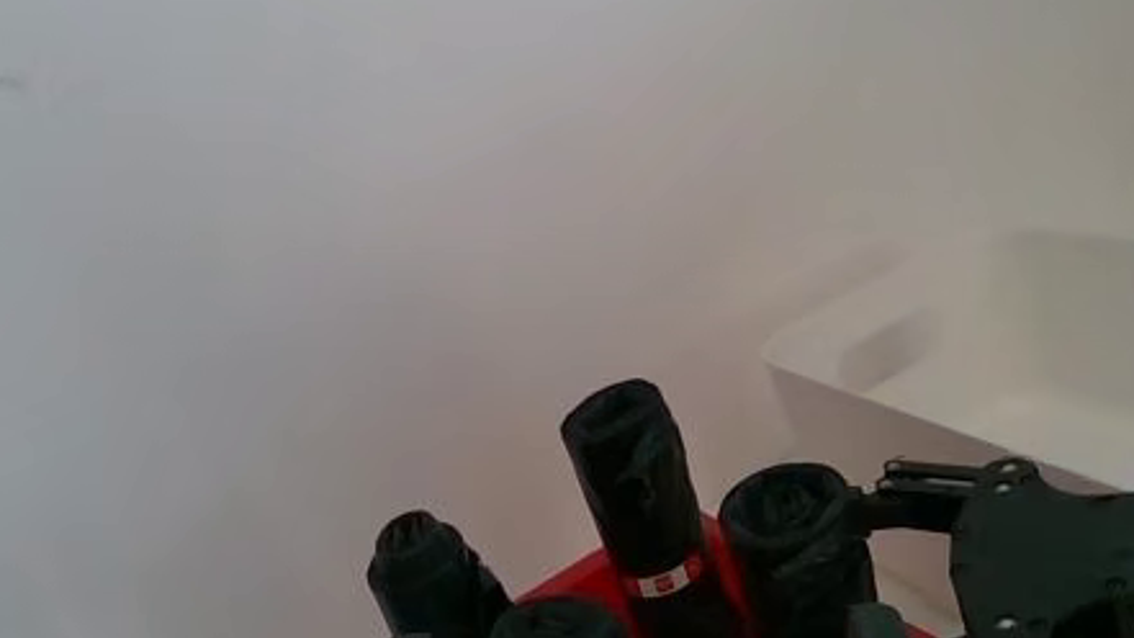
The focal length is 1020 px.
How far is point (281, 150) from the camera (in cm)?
47.6
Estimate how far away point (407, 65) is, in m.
0.497
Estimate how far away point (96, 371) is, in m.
0.454
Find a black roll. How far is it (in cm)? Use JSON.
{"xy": [623, 438], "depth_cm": 39.3}
